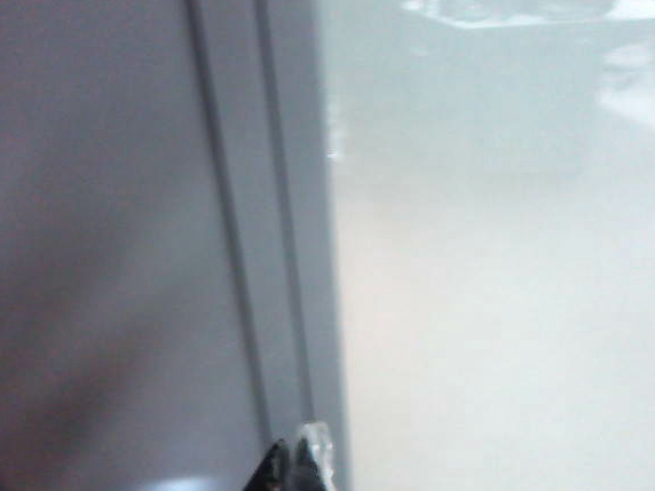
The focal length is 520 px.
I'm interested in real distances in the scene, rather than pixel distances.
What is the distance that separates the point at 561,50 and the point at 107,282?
277 millimetres

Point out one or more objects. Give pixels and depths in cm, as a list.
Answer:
- pale vertical frame strip (274,203): 28.5 cm

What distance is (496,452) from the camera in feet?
1.326

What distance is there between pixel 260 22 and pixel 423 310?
199mm

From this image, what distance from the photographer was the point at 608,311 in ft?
1.128

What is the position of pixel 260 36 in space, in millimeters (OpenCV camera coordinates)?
(-31, -98, 246)

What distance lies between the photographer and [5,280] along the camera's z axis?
0.299 m

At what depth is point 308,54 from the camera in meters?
0.251

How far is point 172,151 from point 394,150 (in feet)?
0.388

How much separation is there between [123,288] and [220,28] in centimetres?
15.6

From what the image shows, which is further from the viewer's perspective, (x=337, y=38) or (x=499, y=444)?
(x=499, y=444)

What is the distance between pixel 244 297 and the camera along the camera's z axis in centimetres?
31.3

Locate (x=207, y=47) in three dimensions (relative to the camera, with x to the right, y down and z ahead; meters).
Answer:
(-0.056, -0.093, 0.247)

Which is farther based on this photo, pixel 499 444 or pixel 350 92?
pixel 499 444

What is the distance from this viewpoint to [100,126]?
0.263 meters

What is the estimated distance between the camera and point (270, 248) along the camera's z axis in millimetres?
297

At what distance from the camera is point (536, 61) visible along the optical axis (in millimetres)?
268
